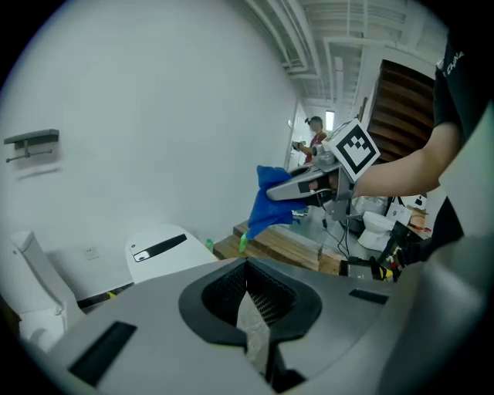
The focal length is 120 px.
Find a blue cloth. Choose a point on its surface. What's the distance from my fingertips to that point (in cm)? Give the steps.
Where the fingertips would meet: at (254, 252), depth ≈ 11.0 cm
Blue cloth: at (268, 211), depth ≈ 21.8 cm
Ahead = object depth - fingertip depth = 21.8 - 11.0 = 10.8 cm
Right of the fingertips ≈ 3.3 cm
Down from the fingertips ≈ -2.8 cm
Total distance = sqrt(ahead^2 + right^2 + down^2) = sqrt(10.8^2 + 3.3^2 + (-2.8)^2) = 11.6 cm
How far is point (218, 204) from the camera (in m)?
1.096
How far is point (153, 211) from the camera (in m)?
0.625
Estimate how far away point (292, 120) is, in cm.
185.6
